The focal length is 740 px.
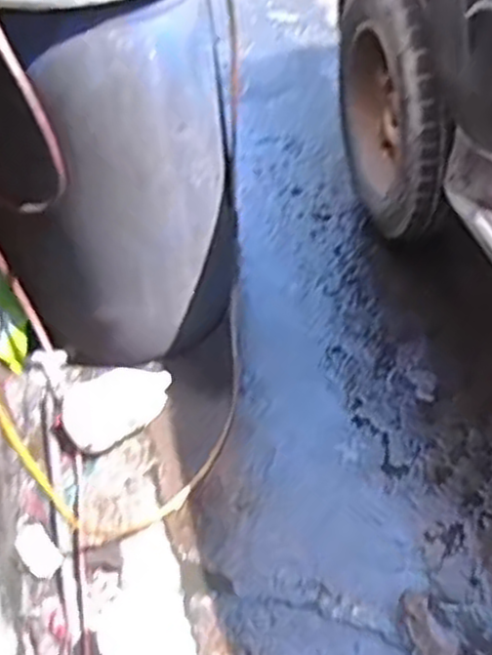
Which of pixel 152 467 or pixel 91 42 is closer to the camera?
pixel 91 42

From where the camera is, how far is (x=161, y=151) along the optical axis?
1.633 m

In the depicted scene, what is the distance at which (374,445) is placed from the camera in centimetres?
169.7

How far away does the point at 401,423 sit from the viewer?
173.8 centimetres

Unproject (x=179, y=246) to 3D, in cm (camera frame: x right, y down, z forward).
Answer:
(-14.9, -17.9, 177.3)

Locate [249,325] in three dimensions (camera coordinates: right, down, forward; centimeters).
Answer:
(1.2, -0.1, 204.8)

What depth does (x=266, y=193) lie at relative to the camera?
2494mm

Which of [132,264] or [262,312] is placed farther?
[262,312]

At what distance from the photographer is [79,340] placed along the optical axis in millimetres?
1871

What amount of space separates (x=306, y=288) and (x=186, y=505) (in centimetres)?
78.0

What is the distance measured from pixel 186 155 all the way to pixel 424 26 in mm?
593

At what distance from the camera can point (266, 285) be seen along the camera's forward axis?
7.094 feet

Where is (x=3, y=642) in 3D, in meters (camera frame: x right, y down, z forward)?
(-0.425, 0.551, 1.274)

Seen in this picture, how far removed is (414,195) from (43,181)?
3.050ft

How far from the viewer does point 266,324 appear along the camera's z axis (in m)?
2.046

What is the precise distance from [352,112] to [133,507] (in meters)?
1.263

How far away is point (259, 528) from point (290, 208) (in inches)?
45.66

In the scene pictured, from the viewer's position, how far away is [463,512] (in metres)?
1.551

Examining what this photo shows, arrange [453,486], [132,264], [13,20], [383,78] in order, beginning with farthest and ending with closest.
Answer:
[383,78] > [132,264] > [453,486] > [13,20]

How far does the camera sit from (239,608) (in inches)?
56.26

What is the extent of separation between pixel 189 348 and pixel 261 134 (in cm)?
102.4

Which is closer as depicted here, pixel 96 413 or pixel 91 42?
pixel 91 42

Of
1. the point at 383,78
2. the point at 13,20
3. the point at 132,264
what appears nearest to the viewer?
the point at 13,20
